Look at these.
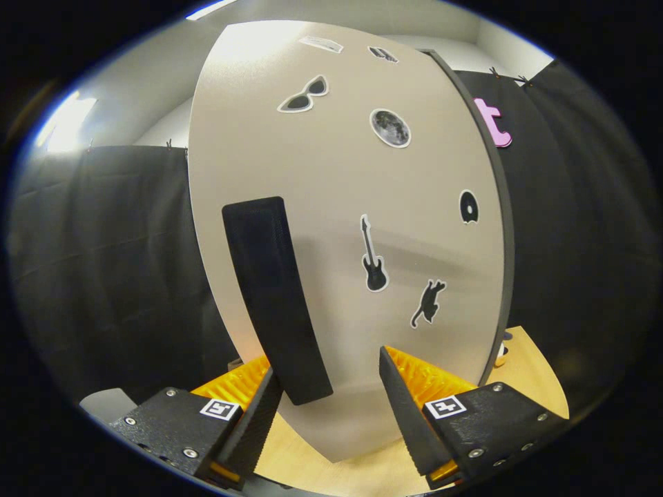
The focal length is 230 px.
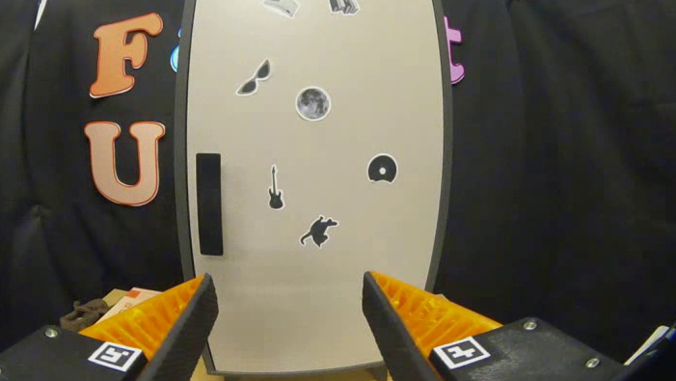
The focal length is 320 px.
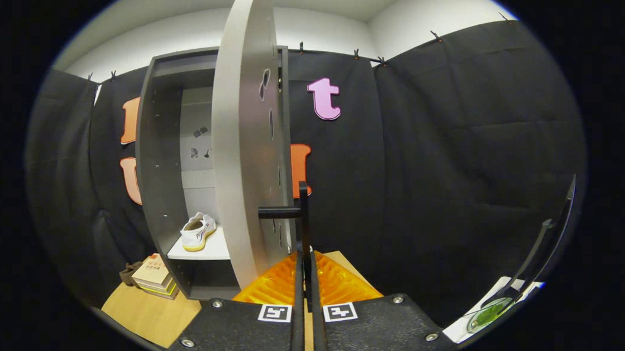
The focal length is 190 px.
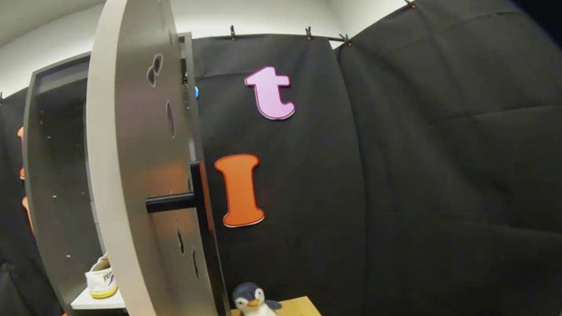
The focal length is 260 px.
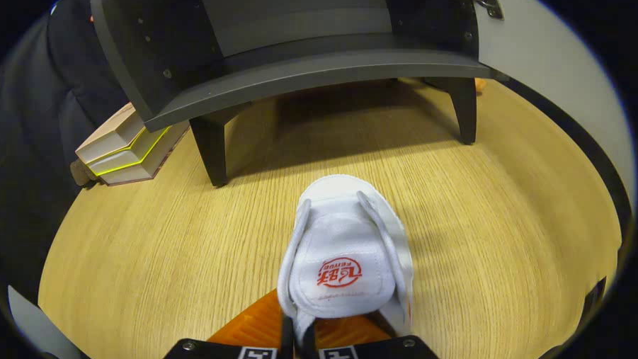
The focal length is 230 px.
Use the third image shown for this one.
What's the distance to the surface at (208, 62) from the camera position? Approx. 0.381 m.
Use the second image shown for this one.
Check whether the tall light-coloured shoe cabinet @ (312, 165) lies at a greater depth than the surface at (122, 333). Yes.
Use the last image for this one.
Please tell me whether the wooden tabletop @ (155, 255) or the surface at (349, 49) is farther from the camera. The surface at (349, 49).
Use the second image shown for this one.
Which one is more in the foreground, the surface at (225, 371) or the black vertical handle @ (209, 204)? The black vertical handle @ (209, 204).
